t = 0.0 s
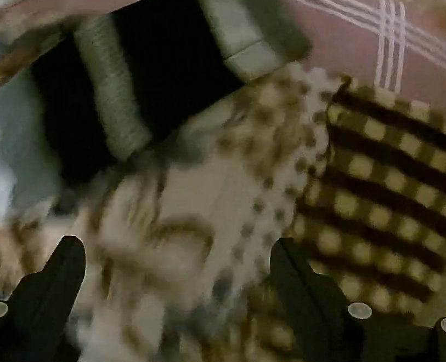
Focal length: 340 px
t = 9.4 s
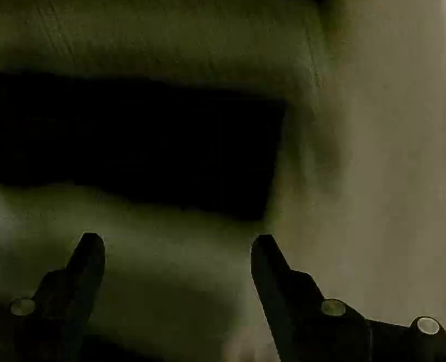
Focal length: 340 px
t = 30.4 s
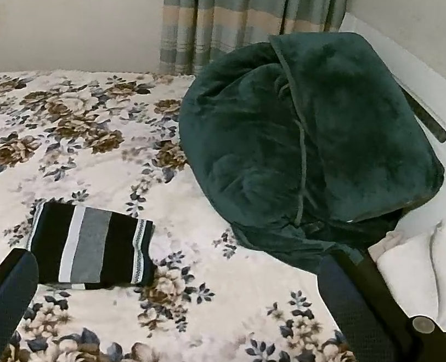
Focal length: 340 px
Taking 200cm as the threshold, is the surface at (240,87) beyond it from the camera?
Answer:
no
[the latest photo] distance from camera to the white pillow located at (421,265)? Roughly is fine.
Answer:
71cm
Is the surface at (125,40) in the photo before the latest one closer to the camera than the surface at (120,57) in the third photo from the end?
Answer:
yes
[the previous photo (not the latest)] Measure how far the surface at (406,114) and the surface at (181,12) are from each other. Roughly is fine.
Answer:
14cm
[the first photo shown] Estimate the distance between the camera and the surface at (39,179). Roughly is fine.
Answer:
21cm
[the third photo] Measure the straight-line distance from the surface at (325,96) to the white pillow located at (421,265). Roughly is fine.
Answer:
54cm
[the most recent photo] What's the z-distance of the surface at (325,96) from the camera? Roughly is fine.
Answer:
94cm
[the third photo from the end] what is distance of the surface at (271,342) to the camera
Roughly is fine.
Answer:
21cm
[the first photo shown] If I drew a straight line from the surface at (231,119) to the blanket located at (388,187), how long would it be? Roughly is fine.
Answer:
11cm
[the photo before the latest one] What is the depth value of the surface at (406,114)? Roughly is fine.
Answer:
17cm
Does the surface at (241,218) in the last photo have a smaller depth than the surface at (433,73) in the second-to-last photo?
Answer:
no
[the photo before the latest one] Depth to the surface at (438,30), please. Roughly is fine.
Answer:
15cm
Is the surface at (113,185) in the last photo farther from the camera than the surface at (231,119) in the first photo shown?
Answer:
yes
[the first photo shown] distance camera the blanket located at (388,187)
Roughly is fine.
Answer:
20cm
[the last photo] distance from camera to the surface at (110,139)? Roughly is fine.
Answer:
108cm
